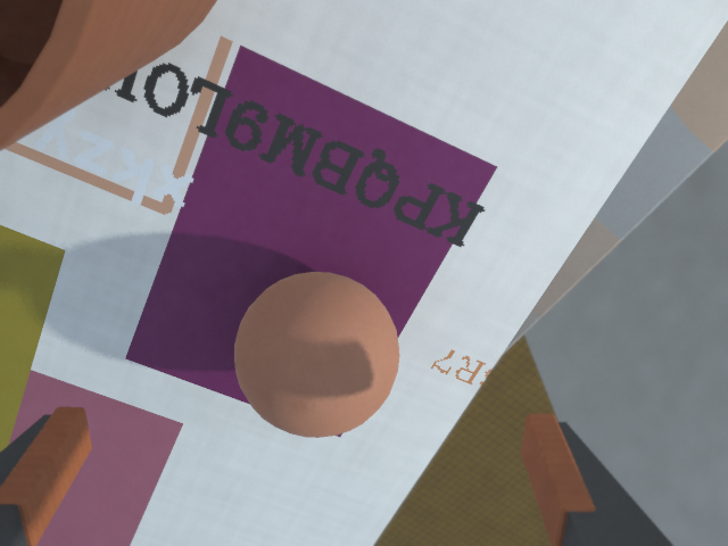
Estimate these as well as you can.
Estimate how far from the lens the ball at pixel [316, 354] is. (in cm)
15.2
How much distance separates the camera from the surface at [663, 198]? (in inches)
7.0
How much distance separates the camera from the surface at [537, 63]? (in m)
0.161
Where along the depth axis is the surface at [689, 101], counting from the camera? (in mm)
165
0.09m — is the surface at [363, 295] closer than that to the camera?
no
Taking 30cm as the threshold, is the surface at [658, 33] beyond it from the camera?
no
